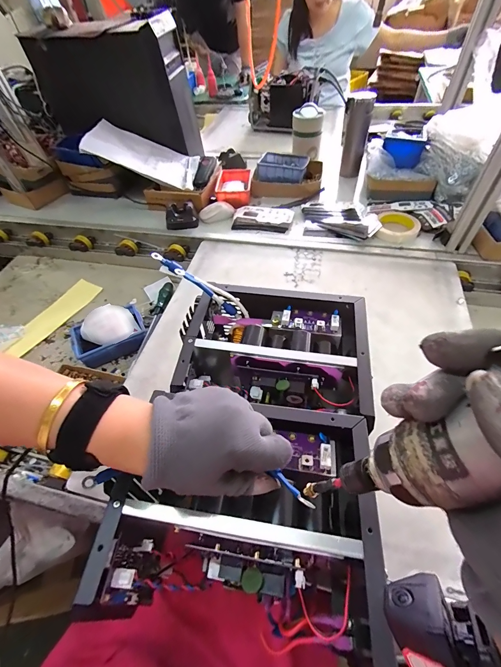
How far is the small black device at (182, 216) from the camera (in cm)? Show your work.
Edges: (165, 218), (198, 218)
Real size ~ 9.1 cm
Apparent size = 198 - 165 = 33 px
Focal length ~ 290 px
Depth = focal length * real size / apparent size = 290 * 9.1 / 33 = 80.0 cm
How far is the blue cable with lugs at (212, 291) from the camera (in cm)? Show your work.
Edges: (150, 254), (248, 317)
Real size ~ 16.7 cm
Apparent size = sqrt((248 - 150)**2 + (317 - 254)**2) = 117 px
Depth = focal length * real size / apparent size = 290 * 16.7 / 117 = 41.4 cm
